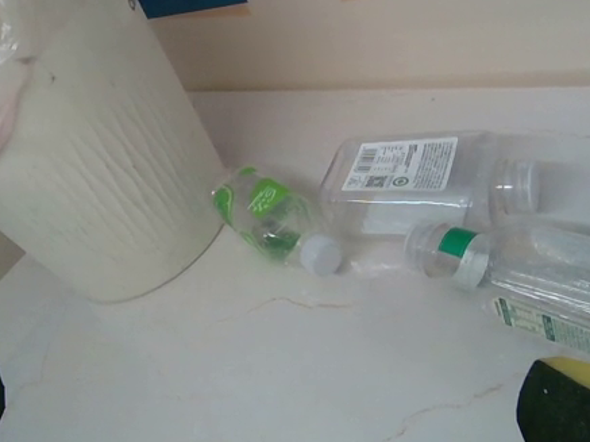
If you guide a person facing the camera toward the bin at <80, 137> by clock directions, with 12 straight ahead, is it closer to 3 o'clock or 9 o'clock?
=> 3 o'clock
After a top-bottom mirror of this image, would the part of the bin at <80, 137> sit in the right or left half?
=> left
